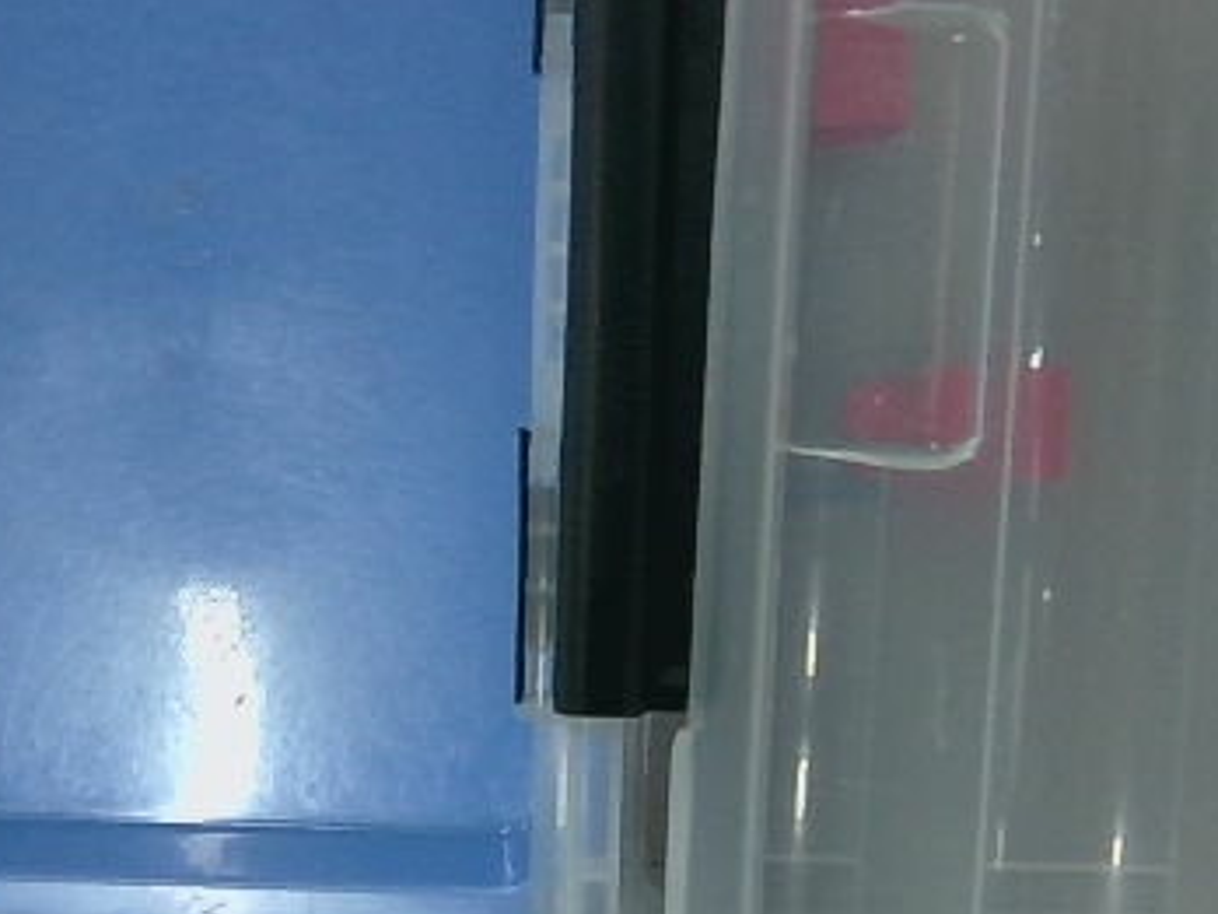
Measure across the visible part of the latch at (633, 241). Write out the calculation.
Real size ≈ 2.8 cm
Endpoints: (570, 239), (710, 245)
Size in pixels = √((710 − 570)² + (245 − 239)²) = 140 px
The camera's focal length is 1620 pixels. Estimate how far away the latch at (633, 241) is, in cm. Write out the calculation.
Distance from the camera = focal length × real size ÷ size in pixels = 1620 × 2.8 ÷ 140 = 32.4 cm
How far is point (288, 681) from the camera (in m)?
0.475
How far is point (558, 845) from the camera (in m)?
0.314
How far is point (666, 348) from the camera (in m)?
0.304
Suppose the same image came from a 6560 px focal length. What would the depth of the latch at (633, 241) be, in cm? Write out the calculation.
Distance from the camera = focal length × real size ÷ size in pixels = 6560 × 2.8 ÷ 140 = 131.2 cm
